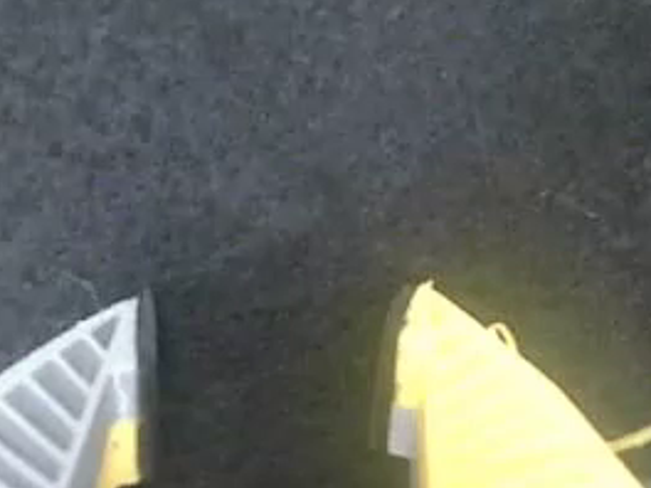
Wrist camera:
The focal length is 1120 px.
straight-line distance the spot at pixel (x=398, y=225) to the spot at pixel (x=307, y=20) (millimetres) = 25
the spot at pixel (x=272, y=442) depth (from camera) (millimetres) = 128
viewer distance to the spot at pixel (x=398, y=225) (millimetres) = 123
the spot at pixel (x=126, y=161) z-depth (millimetres) = 118
